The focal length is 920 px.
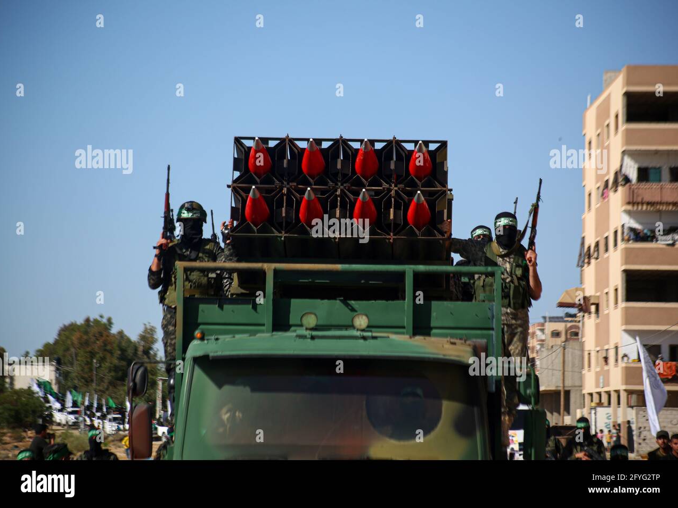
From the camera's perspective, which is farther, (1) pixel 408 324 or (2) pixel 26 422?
(2) pixel 26 422

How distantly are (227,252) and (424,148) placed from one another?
2.20m

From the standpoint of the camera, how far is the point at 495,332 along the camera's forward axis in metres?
6.87

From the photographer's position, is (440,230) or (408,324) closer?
(408,324)

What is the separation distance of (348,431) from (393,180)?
138 inches

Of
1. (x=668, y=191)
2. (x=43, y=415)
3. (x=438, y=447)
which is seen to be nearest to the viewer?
(x=438, y=447)

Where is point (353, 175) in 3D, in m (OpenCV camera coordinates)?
(0.15, -0.78, 9.06)

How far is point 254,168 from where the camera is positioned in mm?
8923

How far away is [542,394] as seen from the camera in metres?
78.6

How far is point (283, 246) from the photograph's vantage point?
881cm

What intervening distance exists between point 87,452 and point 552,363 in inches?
2856

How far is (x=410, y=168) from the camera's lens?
889 cm

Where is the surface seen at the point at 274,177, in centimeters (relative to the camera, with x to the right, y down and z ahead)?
(-64, -75, 902)

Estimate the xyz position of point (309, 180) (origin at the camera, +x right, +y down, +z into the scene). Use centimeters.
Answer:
(-28, -72, 889)

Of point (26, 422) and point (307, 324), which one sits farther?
point (26, 422)

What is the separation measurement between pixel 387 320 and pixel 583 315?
177 feet

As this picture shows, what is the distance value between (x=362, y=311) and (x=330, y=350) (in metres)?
0.89

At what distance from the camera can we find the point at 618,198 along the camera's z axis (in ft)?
174

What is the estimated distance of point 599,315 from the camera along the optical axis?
55.9m

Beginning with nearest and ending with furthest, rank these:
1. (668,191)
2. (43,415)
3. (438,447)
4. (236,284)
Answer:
(438,447), (236,284), (43,415), (668,191)

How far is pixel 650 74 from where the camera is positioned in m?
51.5

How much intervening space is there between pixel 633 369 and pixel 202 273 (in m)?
45.4

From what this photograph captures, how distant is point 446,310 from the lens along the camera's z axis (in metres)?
7.03
